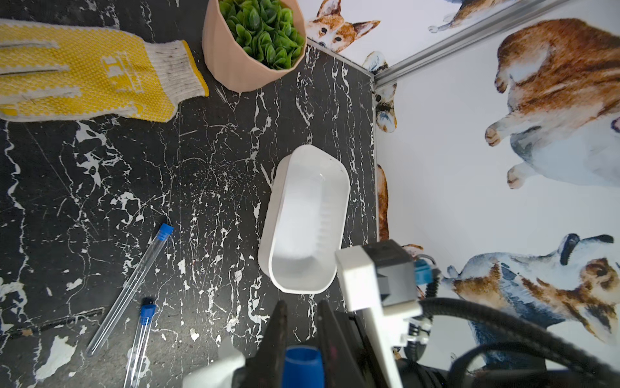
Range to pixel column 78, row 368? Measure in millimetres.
around 254 millimetres
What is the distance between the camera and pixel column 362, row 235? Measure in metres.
around 0.598 metres
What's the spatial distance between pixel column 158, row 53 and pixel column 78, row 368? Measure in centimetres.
around 38.3 centimetres
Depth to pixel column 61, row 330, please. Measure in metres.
around 0.247 metres
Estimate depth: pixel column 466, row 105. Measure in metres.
around 0.550 metres
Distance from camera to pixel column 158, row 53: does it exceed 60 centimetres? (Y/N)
N
